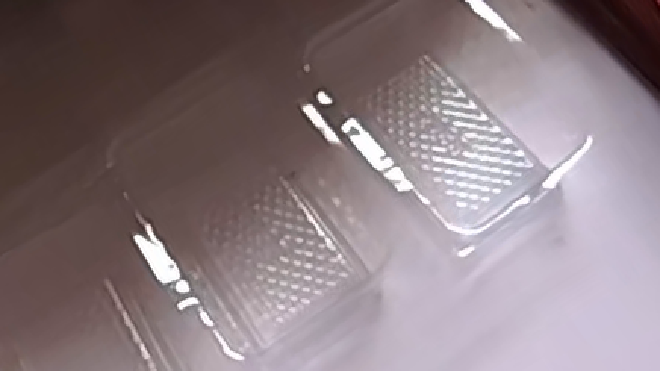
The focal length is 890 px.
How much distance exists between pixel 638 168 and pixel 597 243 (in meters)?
0.042

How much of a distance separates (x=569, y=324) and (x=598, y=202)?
0.058 metres

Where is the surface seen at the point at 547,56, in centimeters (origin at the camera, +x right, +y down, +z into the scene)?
(10.8, -6.3, 42.9)

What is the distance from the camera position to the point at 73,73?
0.430m

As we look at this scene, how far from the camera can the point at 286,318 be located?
38.2 centimetres

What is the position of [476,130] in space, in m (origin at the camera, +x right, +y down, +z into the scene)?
(0.067, -0.025, 0.403)

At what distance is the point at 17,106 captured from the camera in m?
0.422

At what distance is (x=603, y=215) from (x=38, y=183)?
0.254m

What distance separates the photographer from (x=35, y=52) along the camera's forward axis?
0.430m

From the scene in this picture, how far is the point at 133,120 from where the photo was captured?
42.9 centimetres

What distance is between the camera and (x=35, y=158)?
42.0 cm

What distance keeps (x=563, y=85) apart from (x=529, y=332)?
4.82 inches

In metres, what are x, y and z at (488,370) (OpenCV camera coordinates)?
(0.065, 0.074, 0.369)

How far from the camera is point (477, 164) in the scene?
1.298 feet

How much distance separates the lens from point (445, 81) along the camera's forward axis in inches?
16.37

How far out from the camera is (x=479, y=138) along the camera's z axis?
40.1cm

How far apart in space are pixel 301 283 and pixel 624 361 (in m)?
0.137

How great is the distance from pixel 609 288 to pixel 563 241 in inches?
1.08
